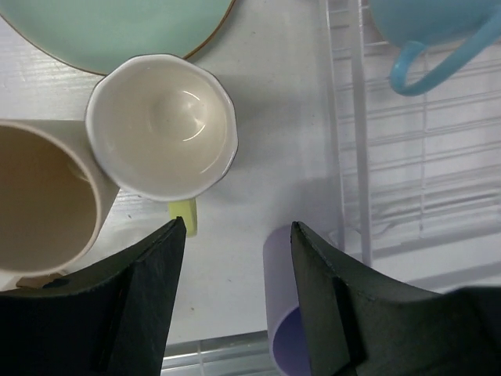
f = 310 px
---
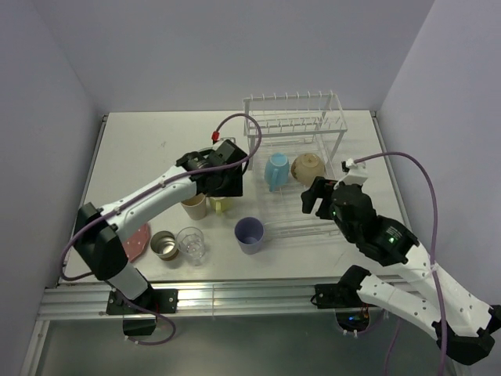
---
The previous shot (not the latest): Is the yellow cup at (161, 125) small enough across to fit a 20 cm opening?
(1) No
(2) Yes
(2) Yes
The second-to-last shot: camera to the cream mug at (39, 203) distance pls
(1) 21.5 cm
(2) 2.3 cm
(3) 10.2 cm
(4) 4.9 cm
(1) 21.5 cm
